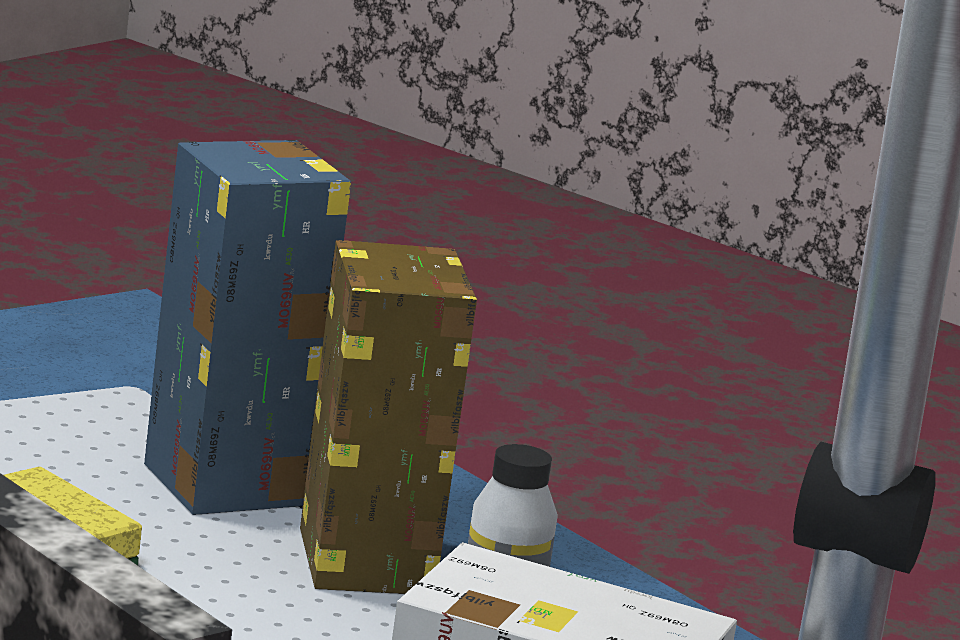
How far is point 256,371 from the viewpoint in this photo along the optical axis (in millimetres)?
1811

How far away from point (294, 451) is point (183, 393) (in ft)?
0.23

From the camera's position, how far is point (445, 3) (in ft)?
18.11

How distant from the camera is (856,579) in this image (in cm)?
156.9

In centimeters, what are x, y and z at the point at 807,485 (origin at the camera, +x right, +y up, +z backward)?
(15.8, -8.0, -156.0)

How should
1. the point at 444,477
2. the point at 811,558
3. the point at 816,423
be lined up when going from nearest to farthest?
the point at 444,477 < the point at 811,558 < the point at 816,423

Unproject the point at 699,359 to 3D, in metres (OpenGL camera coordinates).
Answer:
(0.322, -0.058, -4.743)

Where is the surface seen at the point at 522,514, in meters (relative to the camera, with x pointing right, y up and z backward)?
(0.022, -0.102, -1.690)

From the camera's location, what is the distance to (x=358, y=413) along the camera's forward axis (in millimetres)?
1721

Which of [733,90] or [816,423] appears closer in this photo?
[816,423]

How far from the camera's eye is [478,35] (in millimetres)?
5492

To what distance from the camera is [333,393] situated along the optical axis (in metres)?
1.74

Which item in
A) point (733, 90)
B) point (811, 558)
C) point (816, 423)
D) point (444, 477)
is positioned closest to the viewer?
point (444, 477)

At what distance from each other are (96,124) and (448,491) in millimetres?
3772

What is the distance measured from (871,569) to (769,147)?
3.65 meters

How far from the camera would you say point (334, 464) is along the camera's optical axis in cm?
173.0

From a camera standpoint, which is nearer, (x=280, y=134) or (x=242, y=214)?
(x=242, y=214)

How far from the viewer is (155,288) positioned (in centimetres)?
471.8

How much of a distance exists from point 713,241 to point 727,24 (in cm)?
35.9

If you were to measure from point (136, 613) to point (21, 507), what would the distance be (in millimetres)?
72

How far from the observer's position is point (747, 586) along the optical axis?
3.99 m

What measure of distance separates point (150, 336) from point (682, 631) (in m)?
0.59

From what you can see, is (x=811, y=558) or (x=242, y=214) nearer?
(x=242, y=214)
